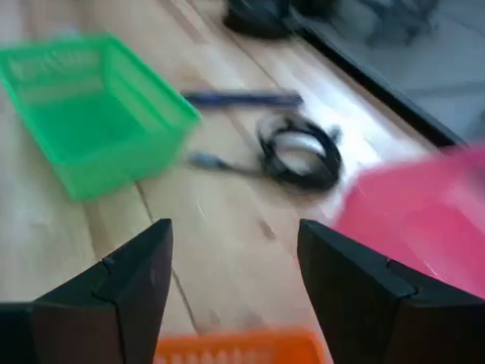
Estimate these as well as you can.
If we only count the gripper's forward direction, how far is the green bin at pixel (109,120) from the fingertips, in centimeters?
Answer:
21.5 cm
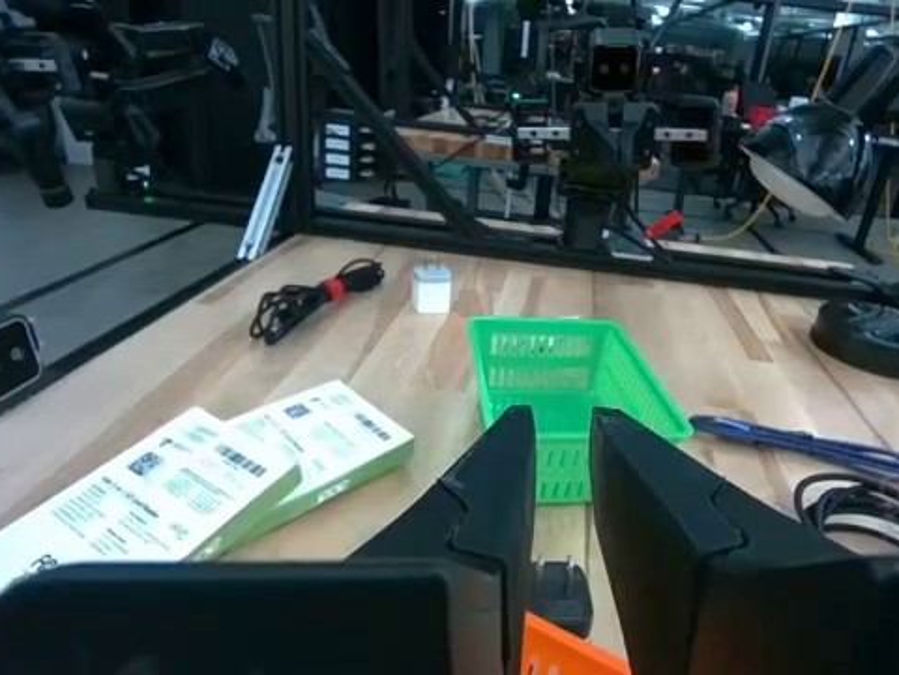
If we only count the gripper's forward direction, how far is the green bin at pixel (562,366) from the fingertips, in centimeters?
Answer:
32.5 cm
